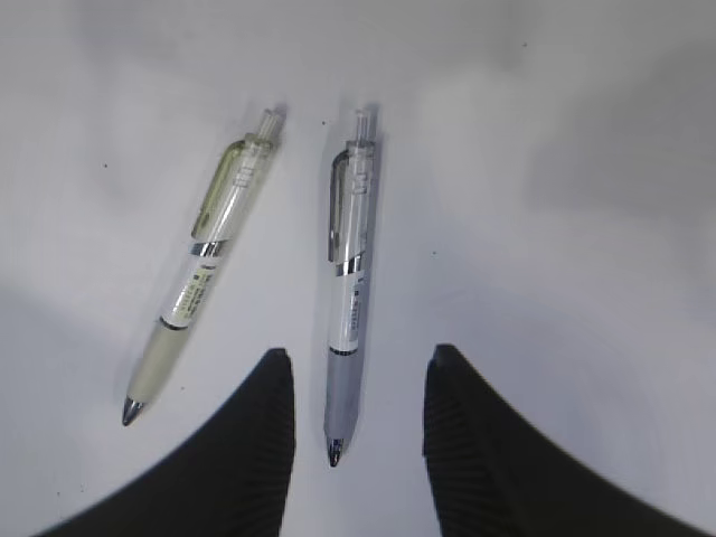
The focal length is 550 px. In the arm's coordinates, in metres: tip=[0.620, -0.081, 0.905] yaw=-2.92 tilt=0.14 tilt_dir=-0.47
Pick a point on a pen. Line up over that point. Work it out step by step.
Pen: at (244, 159)
Spot straight below the gripper: (376, 225)
Error right in the picture ≈ -0.049 m
Error up in the picture ≈ 0.027 m
Picture right, in the arm's axes = (cos(yaw), sin(yaw)) = (cos(-2.92), sin(-2.92)) = (-0.976, -0.220)
Picture up, in the arm's axes = (-sin(yaw), cos(yaw)) = (0.220, -0.976)
Move = error right · picture right + error up · picture up = -0.049 · (-0.976, -0.220) + 0.027 · (0.220, -0.976) = (0.054, -0.016) m
New position = tip + move = (0.620, -0.081) + (0.054, -0.016) = (0.674, -0.097) m
Distance to move = √(0.054² + (-0.016)²) = 0.056 m
Lined up already (within 0.02 m)? 0.056 ≥ 0.02, so no
